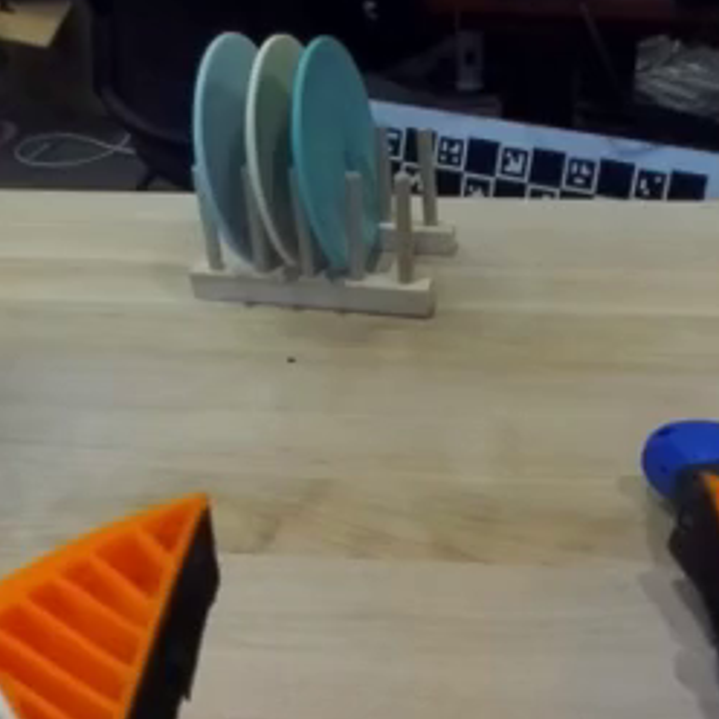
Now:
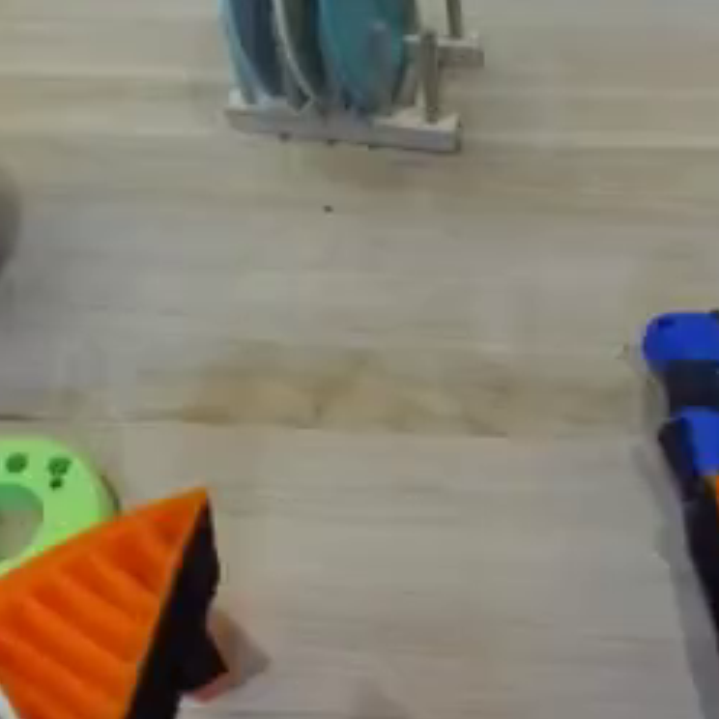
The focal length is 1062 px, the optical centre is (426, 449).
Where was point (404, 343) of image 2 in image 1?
[369, 474]
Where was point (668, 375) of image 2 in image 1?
[675, 484]
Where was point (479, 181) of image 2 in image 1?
[454, 339]
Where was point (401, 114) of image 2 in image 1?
[374, 278]
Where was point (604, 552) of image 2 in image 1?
[614, 682]
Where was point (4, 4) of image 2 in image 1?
out of view
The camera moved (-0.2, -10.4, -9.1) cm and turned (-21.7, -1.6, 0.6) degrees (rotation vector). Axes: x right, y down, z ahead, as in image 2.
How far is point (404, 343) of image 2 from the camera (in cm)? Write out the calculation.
Same point in image 1: (369, 474)
Lens distortion: small
With the camera's turn undone = (369, 474) rotated by (21.7, 1.6, -0.6) degrees = (394, 56)
Shift in y = 56 - 343 = -287 px
Pixels from centre = 56 - 449 = -393 px
Depth = (focal length * move down - pixels from centre * move ahead) / shift = (1062 * (-10.4) - (-393) * (-9.1)) / (-287) = (-11044.8 - 3576.3) / (-287) = -14621.1 / (-287) = 50.9 cm
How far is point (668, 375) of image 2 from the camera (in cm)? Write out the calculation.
Same point in image 1: (675, 484)
Lens distortion: small
With the camera's turn undone = (675, 484) rotated by (21.7, 1.6, -0.6) degrees = (722, 62)
Shift in y = 62 - 375 = -313 px
Pixels from centre = 62 - 449 = -387 px
Depth = (focal length * move down - pixels from centre * move ahead) / shift = (1062 * (-10.4) - (-387) * (-9.1)) / (-313) = (-11044.8 - 3521.7) / (-313) = -14566.5 / (-313) = 46.5 cm
